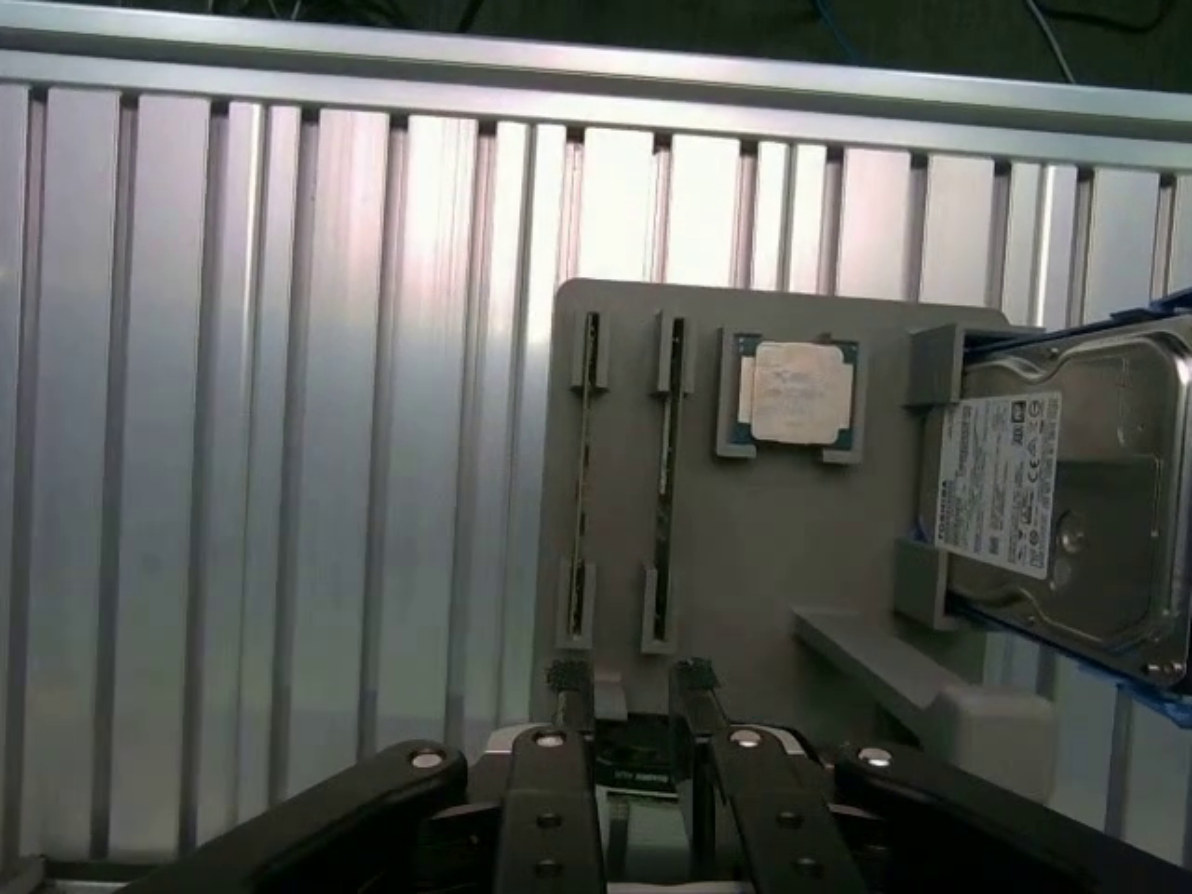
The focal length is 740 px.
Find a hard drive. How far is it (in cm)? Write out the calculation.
Pixel: (1053, 494)
Edge pixels: (1056, 336), (1056, 645)
Size in the image = 645 - 336 = 309 px
True size ~ 10.3 cm
Distance = focal length * true size / size in the image = 740 * 10.3 / 309 = 24.7 cm
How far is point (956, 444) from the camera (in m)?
0.30
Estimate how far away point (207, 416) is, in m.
0.33
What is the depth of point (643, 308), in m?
0.33
